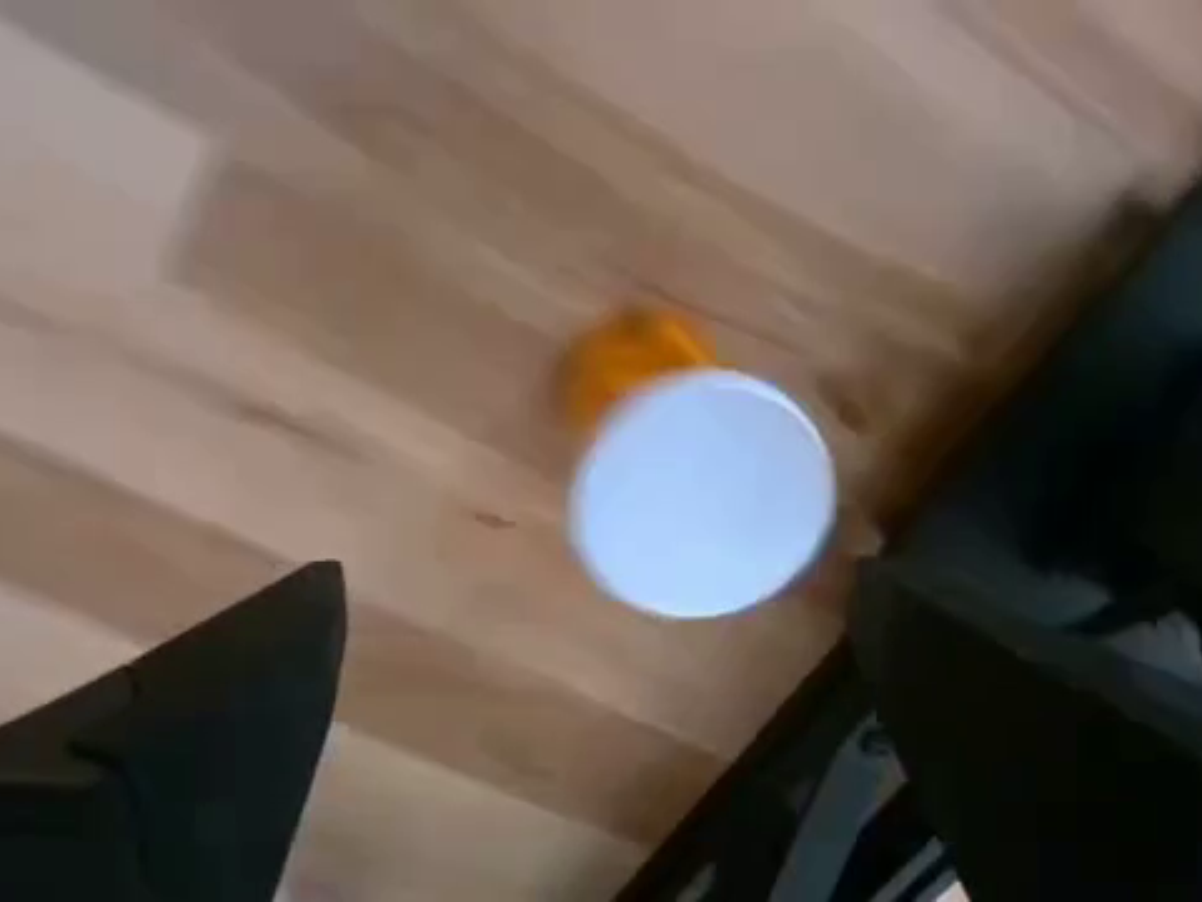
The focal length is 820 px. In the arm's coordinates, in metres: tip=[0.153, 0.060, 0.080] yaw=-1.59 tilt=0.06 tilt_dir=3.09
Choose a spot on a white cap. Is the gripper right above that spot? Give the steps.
White cap: pixel (702, 487)
Going straight down, the gripper lands at: (597, 479)
Error right in the picture ≈ 0.018 m
Error up in the picture ≈ -0.003 m
Picture right, in the arm's axes = (cos(yaw), sin(yaw)) = (cos(-1.59), sin(-1.59)) = (-0.019, -1.000)
Picture up, in the arm's axes = (-sin(yaw), cos(yaw)) = (1.000, -0.019)
Move = error right × picture right + error up × picture up = 0.018 × (-0.019, -1.000) + (-0.003) × (1.000, -0.019) = (-0.003, -0.018) m
New position = tip + move = (0.153, 0.060) + (-0.003, -0.018) = (0.150, 0.042) m
Distance to move = √((-0.003)² + (-0.018)²) = 0.018 m
Lined up (within 0.02 m)? 0.018 < 0.02, so yes
